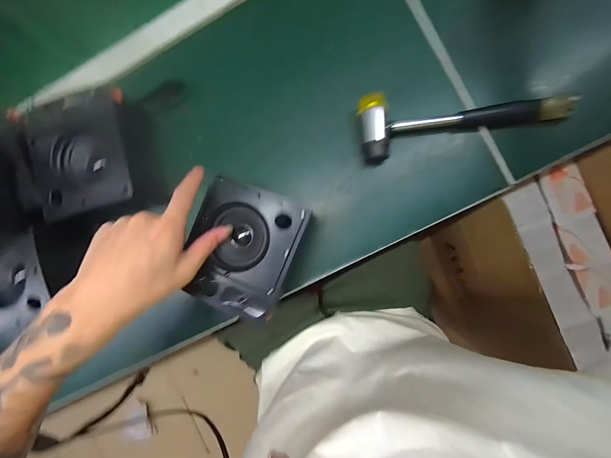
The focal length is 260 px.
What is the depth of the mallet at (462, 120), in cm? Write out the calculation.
Edges: (356, 112), (572, 112)
True span ≈ 26.2 cm
Apparent span = 572 - 356 = 216 px
Distance from the camera = focal length × true span / apparent span = 260 × 26.2 / 216 = 31.5 cm
